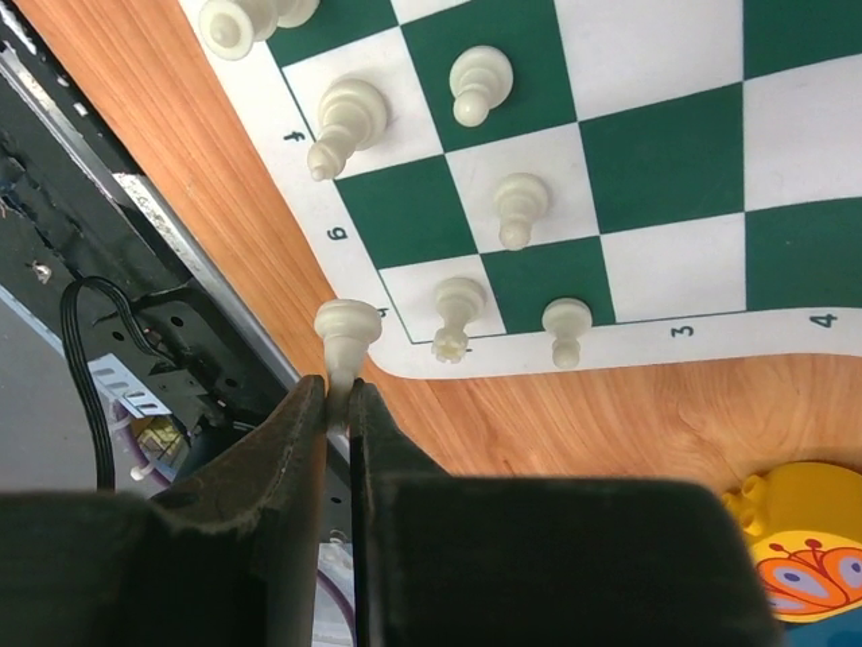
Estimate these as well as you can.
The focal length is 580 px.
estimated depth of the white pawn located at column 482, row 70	0.14 m
